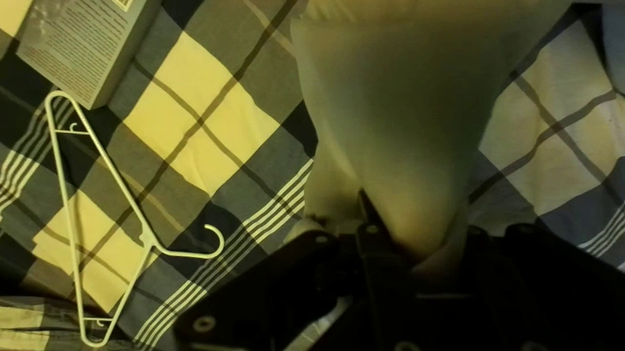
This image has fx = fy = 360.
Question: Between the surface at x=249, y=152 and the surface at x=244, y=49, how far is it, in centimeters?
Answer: about 12.7 cm

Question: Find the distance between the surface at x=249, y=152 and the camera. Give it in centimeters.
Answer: about 46.5 cm

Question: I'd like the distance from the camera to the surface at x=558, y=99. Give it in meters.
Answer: about 0.377 m

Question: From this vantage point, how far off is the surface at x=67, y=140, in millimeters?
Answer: about 503 mm

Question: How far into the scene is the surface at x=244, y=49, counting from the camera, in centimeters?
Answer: about 41.3 cm

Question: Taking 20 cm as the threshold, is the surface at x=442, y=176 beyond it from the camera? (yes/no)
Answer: no

